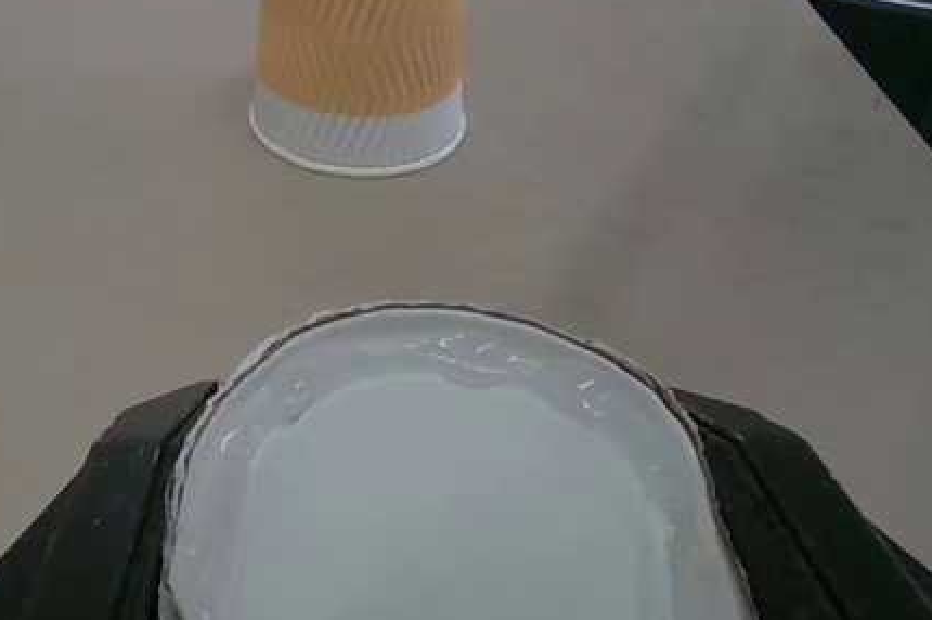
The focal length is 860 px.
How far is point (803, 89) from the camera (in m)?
0.303
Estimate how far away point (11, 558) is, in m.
0.066
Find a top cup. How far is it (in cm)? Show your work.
Position in the image: (358, 89)
Edge pixels: (263, 5), (462, 5)
Size in pixels = 462 − 263 = 199 px
Real size ≈ 5.6 cm
Distance from the camera = focal length × real size / size in pixels = 860 × 5.6 / 199 = 24.2 cm
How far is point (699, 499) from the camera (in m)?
0.067
